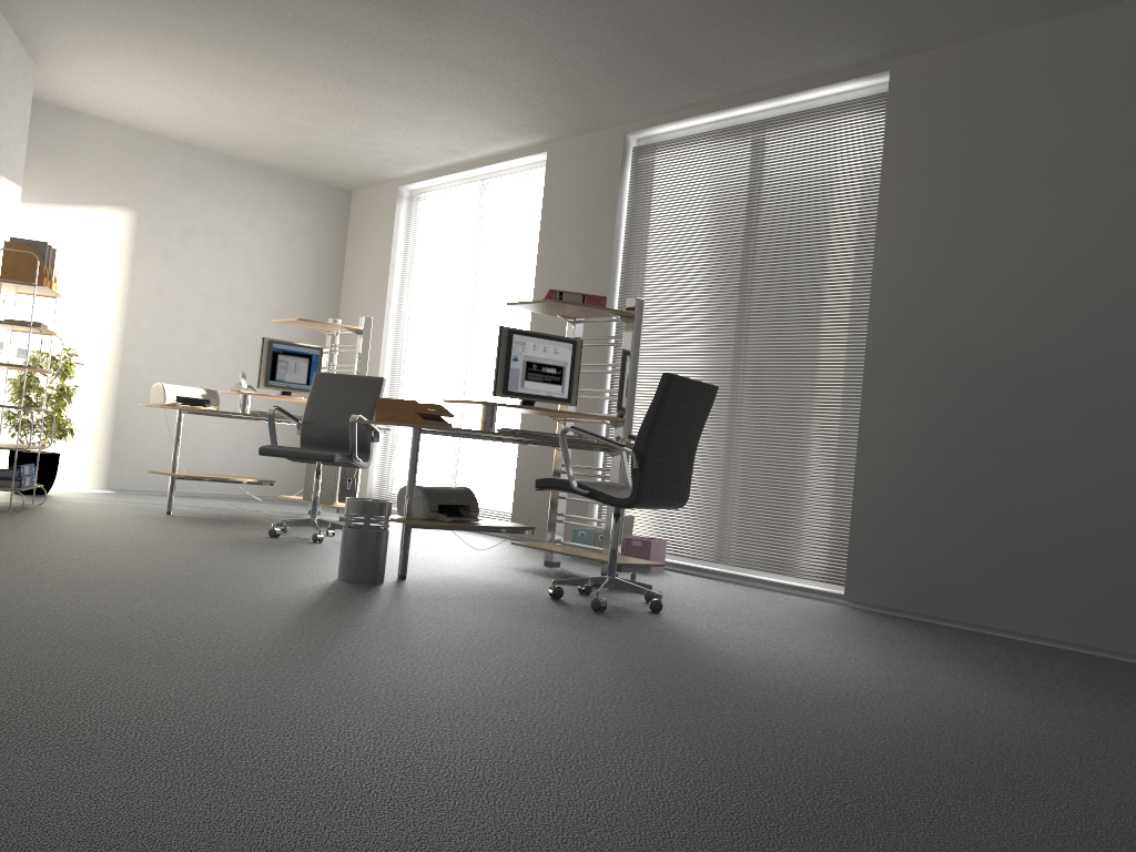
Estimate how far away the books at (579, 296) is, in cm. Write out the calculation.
Edge pixels: (546, 294), (606, 302)
Real size ≈ 34.2 cm
Apparent size = √((606 - 546)² + (302 - 294)²) = 61 px
Focal length ≈ 980 px
Distance = focal length × real size / apparent size = 980 × 34.2 / 61 = 549.4 cm
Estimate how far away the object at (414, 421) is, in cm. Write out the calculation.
Edge pixels: (374, 418), (445, 420)
Real size ≈ 34.6 cm
Apparent size = √((445 - 374)² + (420 - 418)²) = 71 px
Distance = focal length × real size / apparent size = 980 × 34.6 / 71 = 477.6 cm
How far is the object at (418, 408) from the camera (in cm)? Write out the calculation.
Edge pixels: (375, 414), (453, 414)
Real size ≈ 38.0 cm
Apparent size = 453 - 375 = 78 px
Distance = focal length × real size / apparent size = 980 × 38.0 / 78 = 477.4 cm
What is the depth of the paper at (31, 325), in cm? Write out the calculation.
Edge pixels: (0, 323), (52, 331)
Real size ≈ 33.6 cm
Apparent size = √((52 - 0)² + (331 - 323)²) = 53 px
Distance = focal length × real size / apparent size = 980 × 33.6 / 53 = 621.3 cm
